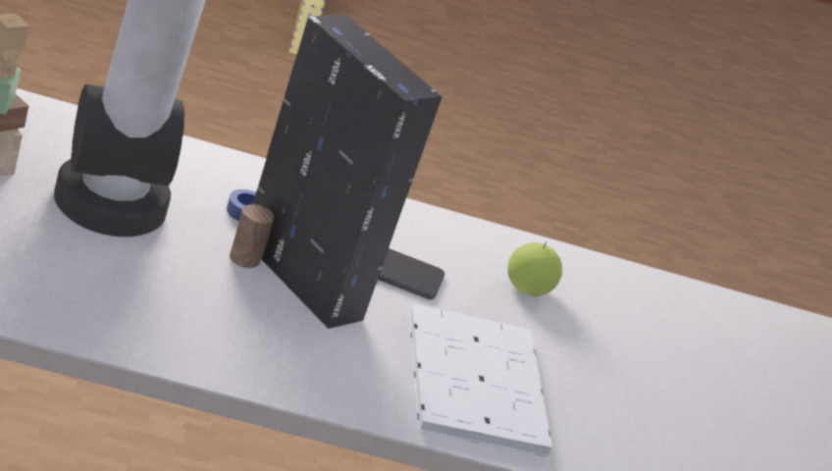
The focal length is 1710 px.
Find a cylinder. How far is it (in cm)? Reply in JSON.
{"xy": [251, 235], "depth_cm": 203.1}
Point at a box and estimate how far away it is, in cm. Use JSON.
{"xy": [341, 166], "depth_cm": 193.8}
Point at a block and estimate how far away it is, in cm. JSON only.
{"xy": [13, 31], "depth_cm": 195.8}
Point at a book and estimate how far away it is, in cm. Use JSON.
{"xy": [478, 381], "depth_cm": 197.9}
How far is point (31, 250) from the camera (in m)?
1.96
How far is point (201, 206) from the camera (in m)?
2.14
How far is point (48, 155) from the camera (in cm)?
213.3
